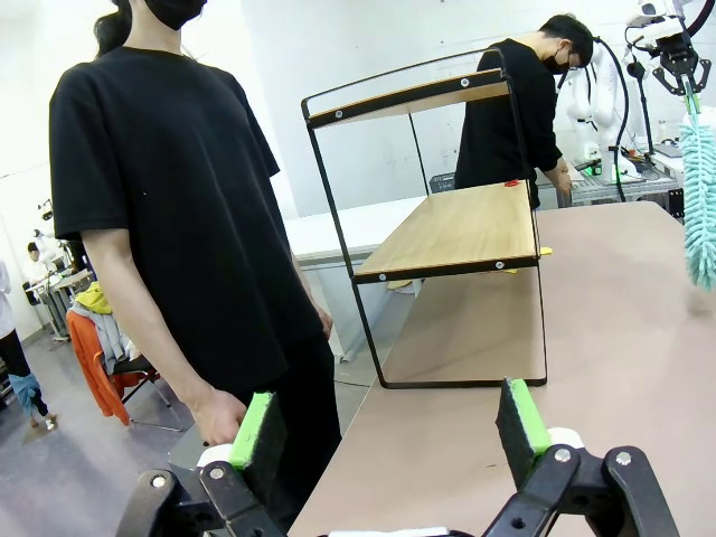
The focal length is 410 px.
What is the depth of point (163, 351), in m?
0.550
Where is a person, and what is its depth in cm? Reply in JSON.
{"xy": [169, 169], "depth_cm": 53.7}
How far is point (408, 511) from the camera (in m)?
0.317
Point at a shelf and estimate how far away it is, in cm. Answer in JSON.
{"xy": [459, 228], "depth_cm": 51.4}
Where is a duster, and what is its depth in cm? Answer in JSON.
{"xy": [700, 189], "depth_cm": 42.0}
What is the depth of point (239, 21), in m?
1.712
